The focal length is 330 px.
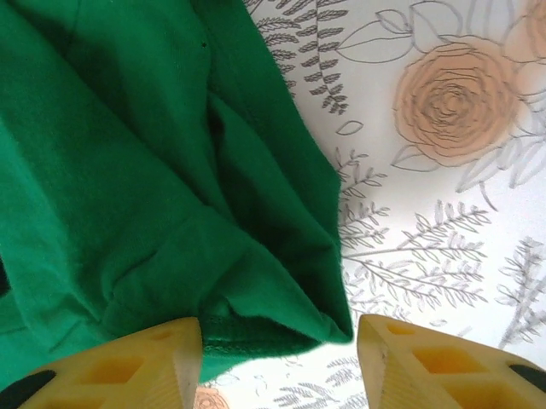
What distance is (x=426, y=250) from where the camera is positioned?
12.6cm

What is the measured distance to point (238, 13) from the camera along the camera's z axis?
118 mm

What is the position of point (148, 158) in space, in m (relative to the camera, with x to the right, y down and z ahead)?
(-0.037, -0.013, 0.096)

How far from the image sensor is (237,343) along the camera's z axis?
0.315 feet

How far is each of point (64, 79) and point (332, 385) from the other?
0.501 feet

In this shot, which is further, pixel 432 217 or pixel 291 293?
pixel 432 217

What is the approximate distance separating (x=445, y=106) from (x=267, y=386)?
139mm

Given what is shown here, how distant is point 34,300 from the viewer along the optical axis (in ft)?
0.333

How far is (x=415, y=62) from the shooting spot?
113 mm

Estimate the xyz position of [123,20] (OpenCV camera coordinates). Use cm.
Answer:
(-4.9, -5.9, 10.5)

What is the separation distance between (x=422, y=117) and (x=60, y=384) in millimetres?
124

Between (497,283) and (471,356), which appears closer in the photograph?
(471,356)

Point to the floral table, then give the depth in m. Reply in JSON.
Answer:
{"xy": [426, 247], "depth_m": 0.126}

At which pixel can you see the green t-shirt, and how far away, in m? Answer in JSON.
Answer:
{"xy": [128, 187], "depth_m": 0.091}

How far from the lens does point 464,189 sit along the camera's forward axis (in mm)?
119

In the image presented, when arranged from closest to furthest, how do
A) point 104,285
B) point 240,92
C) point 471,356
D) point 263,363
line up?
point 471,356, point 104,285, point 240,92, point 263,363

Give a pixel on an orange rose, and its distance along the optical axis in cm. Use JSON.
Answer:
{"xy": [452, 98], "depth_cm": 11.3}

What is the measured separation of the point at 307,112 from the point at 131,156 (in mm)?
64

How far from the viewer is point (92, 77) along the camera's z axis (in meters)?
0.109

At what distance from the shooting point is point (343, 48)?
11.7 cm
